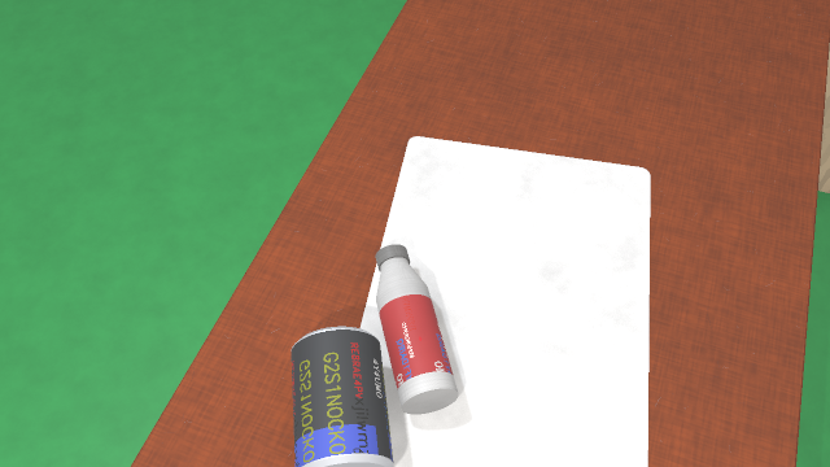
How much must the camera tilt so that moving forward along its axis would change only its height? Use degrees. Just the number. 35
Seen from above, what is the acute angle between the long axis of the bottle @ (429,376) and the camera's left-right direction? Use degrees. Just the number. 77
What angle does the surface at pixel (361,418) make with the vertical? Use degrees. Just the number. 63
